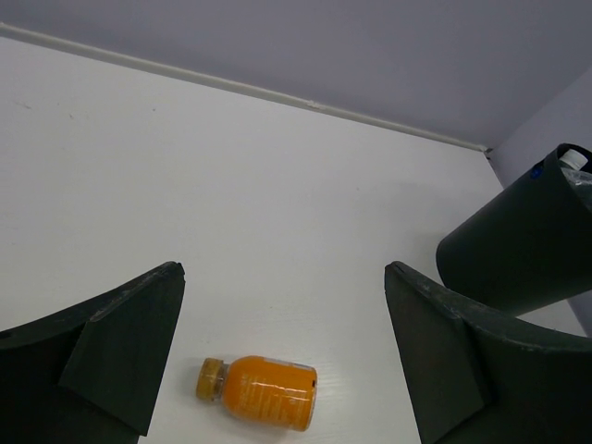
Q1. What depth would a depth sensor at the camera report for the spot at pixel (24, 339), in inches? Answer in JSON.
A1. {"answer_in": 2.7}

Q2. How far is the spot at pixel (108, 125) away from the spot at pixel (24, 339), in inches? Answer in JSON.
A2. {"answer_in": 20.9}

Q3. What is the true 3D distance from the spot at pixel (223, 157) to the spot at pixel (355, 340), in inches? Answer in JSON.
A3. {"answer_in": 13.3}

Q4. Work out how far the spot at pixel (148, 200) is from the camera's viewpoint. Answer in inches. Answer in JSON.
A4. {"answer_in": 18.8}

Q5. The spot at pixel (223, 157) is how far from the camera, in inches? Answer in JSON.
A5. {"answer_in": 22.5}

